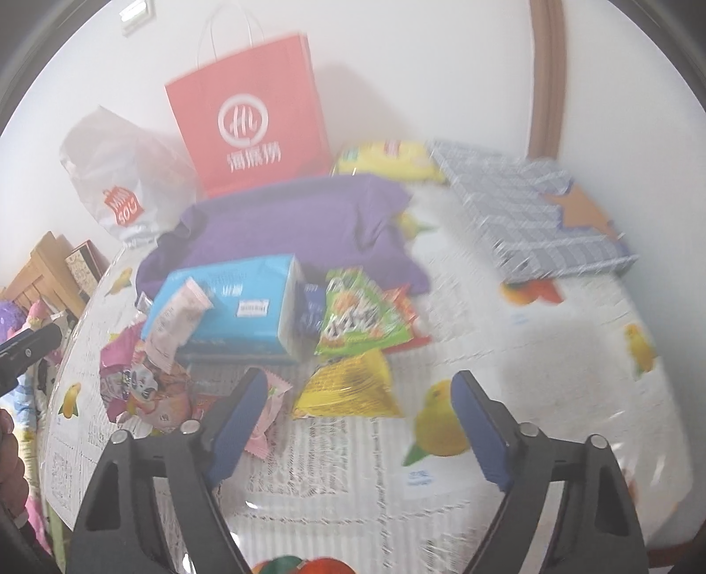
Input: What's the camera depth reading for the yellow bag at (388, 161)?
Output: 40.5 cm
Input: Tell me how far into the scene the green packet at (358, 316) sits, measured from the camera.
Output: 19.5 cm
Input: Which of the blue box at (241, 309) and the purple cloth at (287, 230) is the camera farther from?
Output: the purple cloth
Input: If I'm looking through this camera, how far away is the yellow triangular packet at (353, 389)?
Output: 16.5 cm
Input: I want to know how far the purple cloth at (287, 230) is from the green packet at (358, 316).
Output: 22.1 cm
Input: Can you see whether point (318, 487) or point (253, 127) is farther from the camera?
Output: point (253, 127)
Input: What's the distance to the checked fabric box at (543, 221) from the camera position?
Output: 29.7 cm
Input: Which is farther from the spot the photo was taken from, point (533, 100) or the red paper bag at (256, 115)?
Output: point (533, 100)
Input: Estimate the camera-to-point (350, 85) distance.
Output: 38.7 cm
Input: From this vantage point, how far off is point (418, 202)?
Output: 37.4 cm
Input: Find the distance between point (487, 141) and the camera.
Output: 46.8 cm
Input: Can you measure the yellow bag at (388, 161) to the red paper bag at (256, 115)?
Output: 22.5 cm
